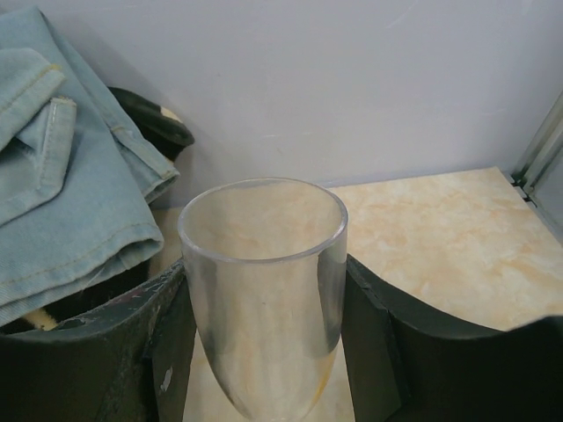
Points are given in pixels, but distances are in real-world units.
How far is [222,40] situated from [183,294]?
0.957 ft

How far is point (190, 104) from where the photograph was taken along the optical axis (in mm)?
371

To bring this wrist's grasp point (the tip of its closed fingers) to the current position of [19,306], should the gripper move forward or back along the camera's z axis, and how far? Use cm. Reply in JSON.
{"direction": "forward", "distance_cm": 3.8}

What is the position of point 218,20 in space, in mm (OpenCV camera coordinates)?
(-58, -177, 314)

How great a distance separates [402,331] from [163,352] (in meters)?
0.059

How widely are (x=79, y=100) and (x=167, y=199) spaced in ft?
0.699

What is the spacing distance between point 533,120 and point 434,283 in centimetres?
26.3

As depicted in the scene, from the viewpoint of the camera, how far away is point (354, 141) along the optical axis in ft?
1.420

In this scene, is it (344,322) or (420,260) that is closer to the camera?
(344,322)

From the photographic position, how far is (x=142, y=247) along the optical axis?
0.728ft

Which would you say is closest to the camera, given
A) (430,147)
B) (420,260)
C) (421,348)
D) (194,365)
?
(421,348)

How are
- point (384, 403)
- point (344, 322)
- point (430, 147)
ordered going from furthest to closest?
1. point (430, 147)
2. point (344, 322)
3. point (384, 403)

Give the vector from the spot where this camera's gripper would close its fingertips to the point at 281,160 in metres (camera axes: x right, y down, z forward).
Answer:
(0.004, -0.088, 0.291)

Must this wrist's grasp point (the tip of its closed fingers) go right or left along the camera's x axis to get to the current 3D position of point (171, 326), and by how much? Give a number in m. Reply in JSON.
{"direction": "left", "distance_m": 0.026}

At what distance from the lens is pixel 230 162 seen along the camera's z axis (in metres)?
0.432

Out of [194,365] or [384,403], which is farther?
[194,365]

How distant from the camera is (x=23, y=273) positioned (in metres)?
0.190

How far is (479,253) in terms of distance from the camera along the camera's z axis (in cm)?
39.3

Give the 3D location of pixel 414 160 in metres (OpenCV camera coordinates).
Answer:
(0.181, -0.073, 0.466)

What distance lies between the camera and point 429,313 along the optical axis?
84 millimetres

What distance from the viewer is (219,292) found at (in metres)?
0.097

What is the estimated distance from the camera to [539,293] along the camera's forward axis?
0.357 m

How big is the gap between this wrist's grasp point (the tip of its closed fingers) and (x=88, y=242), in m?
0.127

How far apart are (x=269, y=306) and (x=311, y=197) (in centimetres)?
5.4

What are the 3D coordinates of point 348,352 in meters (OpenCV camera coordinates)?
(0.024, 0.048, 0.120)

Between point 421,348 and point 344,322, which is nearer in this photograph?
point 421,348

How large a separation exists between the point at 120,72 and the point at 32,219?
0.195 m
